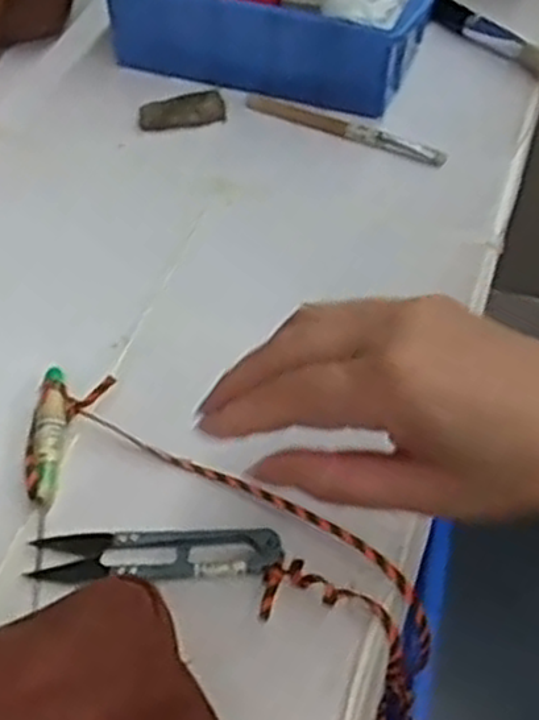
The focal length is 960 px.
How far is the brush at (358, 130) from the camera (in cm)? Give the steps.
Edge pixels: (246, 97), (445, 159)
True size across the view ≈ 12.4 cm
Apparent size = sqrt((445 - 246)^2 + (159 - 97)^2) = 208 px
Depth = focal length * true size / apparent size = 960 * 12.4 / 208 = 57.2 cm
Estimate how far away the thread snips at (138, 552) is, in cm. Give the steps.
Edge pixels: (27, 572), (281, 562)
True size across the view ≈ 10.3 cm
Apparent size = sqrt((281 - 27)^2 + (572 - 562)^2) = 254 px
Depth = focal length * true size / apparent size = 960 * 10.3 / 254 = 38.9 cm
